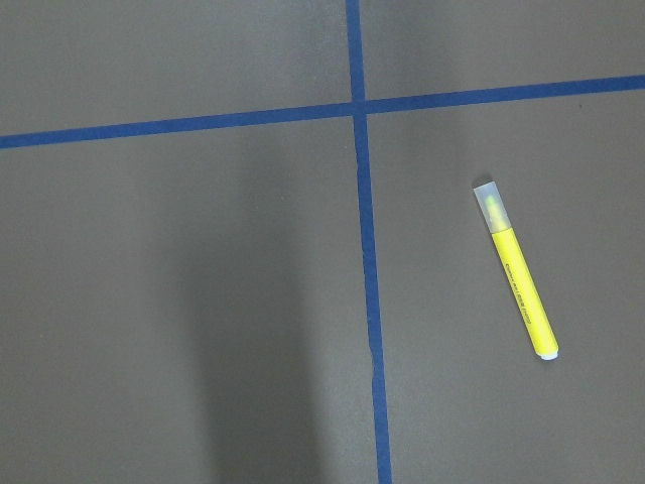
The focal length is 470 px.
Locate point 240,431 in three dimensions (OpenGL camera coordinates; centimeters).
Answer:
(-6.4, -14.9, -36.3)

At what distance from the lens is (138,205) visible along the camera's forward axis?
1.199 feet

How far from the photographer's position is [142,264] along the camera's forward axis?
1.201ft

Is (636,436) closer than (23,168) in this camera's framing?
Yes

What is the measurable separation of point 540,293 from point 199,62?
0.313 m

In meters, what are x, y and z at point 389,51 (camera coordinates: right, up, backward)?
(0.050, 0.141, -0.348)

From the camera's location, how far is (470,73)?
0.344 meters

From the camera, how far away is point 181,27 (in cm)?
36.0

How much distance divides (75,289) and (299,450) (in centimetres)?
21.8

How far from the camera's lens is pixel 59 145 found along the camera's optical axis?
369 millimetres

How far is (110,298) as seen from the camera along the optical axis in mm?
369

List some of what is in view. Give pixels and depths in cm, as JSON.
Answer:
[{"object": "yellow pen", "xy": [517, 271], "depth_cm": 33.3}]

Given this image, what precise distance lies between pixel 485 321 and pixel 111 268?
29.2 centimetres

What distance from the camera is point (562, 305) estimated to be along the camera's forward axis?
1.124 feet

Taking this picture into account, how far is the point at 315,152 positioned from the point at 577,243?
0.205 metres

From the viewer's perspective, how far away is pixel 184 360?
14.38 inches
